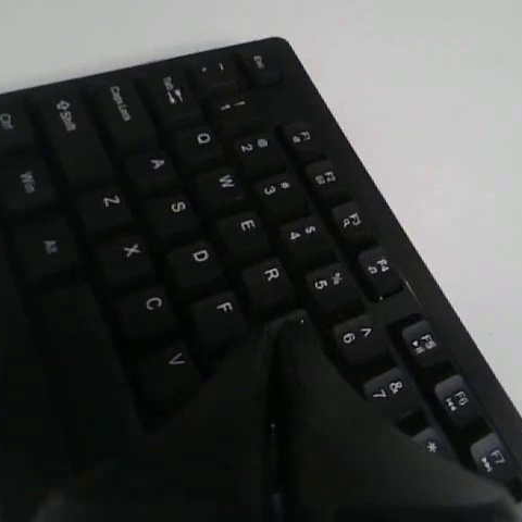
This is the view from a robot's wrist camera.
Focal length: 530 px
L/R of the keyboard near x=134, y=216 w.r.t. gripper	left
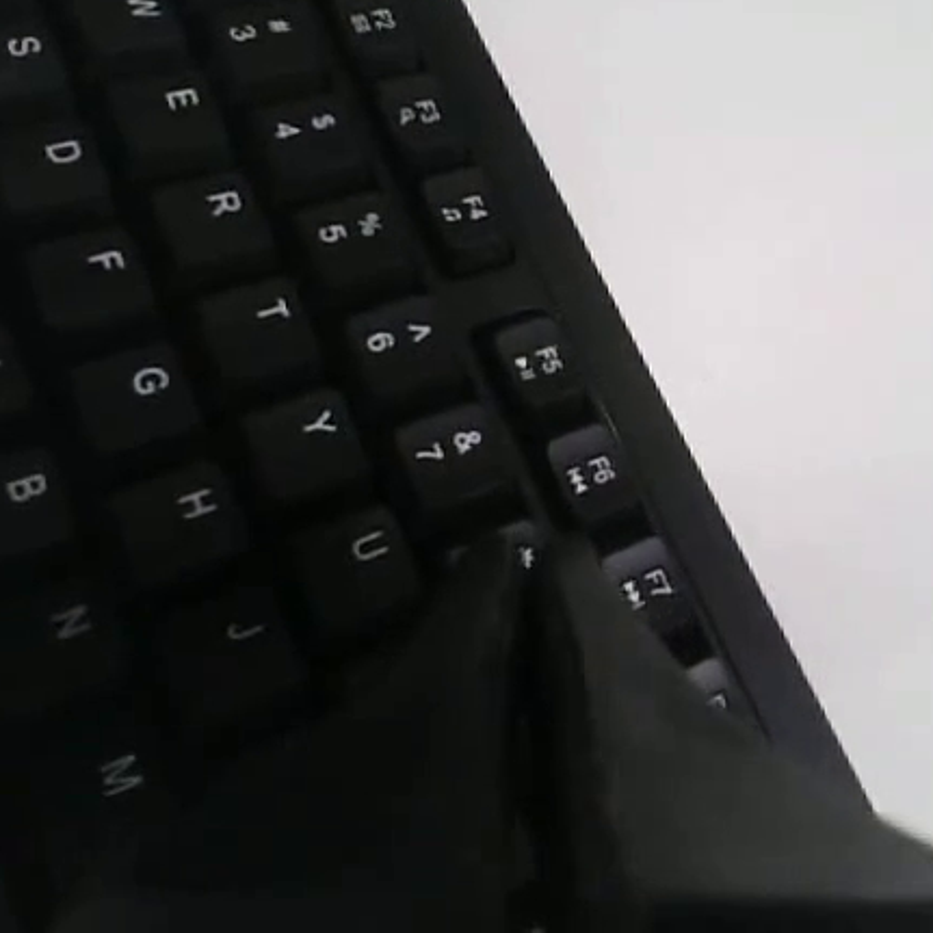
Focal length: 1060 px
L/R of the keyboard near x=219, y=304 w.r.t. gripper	left
